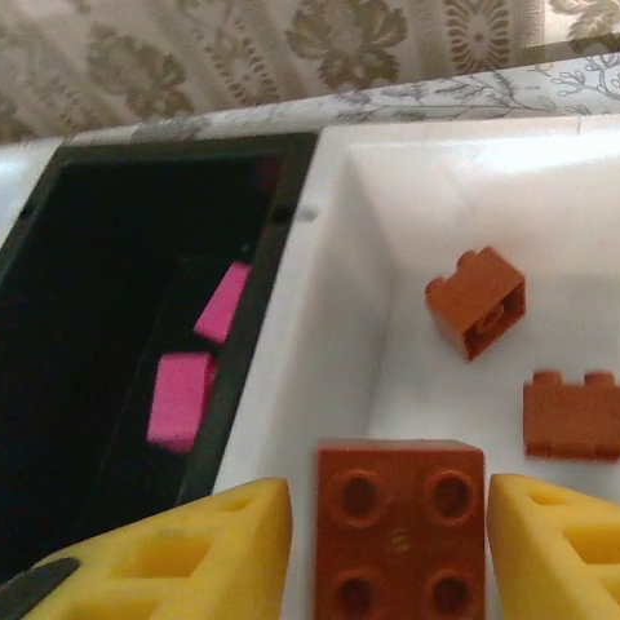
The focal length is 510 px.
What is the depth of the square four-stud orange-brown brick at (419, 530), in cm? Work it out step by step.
Real span: about 2.8 cm
Edges: (315, 530), (483, 530)
Apparent span = 483 - 315 = 168 px
Distance from the camera = focal length * real span / apparent span = 510 * 2.8 / 168 = 8.5 cm
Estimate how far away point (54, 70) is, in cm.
31.9
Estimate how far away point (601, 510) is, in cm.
7.5
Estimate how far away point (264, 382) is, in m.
0.13
